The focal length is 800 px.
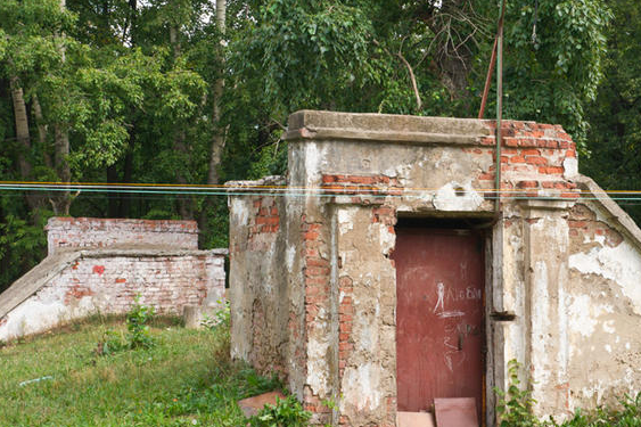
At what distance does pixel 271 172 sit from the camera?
19070 mm

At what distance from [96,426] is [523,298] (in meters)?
4.27

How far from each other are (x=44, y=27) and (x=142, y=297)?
708 cm

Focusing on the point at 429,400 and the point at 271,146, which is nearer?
the point at 429,400

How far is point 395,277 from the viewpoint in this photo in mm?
7837

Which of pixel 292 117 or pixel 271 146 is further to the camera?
pixel 271 146

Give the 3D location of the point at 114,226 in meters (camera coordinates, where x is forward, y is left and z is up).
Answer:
(18.60, 4.73, -0.30)

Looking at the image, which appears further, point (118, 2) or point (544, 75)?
point (118, 2)

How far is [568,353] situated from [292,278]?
9.36 ft

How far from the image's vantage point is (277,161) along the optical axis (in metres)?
17.2

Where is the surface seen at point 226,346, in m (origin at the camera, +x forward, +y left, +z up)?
(9.97, 1.17, -1.66)

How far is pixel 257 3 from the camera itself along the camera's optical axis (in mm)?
15916

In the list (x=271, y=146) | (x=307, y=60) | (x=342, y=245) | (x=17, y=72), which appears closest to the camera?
(x=342, y=245)

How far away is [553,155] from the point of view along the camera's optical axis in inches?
321

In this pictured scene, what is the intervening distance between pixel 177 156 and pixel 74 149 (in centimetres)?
269

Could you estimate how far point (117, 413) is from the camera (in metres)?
8.12

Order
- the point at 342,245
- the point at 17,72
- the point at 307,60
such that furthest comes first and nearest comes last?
the point at 17,72
the point at 307,60
the point at 342,245

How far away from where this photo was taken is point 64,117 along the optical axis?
18.3 metres

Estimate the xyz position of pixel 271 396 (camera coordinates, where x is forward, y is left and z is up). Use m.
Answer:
(8.01, 0.49, -1.84)

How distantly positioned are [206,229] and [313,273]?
17.1 metres

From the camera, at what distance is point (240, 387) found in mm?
8462

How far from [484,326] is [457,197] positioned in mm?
1411

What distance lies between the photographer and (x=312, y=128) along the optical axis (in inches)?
294
